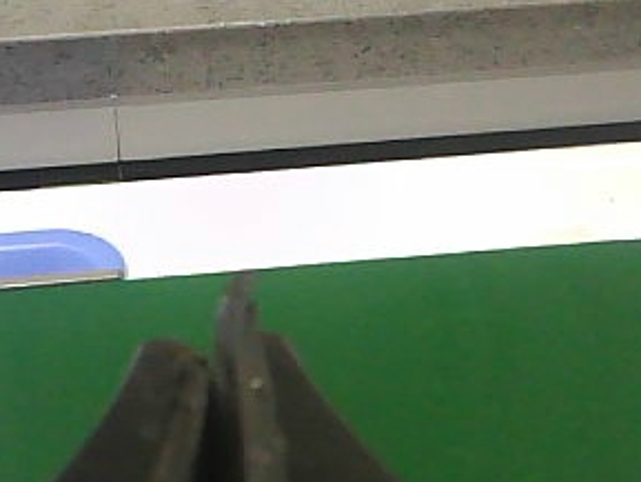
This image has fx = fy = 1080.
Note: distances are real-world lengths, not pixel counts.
Euclidean distance the spot at pixel 593,52 to the spot at pixel 435,23 = 9.2 centimetres
farther target (the spot at pixel 444,425, the spot at pixel 593,52) = the spot at pixel 593,52
the spot at pixel 435,23 depth estimate = 58.4 centimetres
dist the spot at pixel 367,249 to the spot at pixel 475,454 = 20.8 centimetres
the spot at pixel 27,214 observed depth = 58.3 centimetres
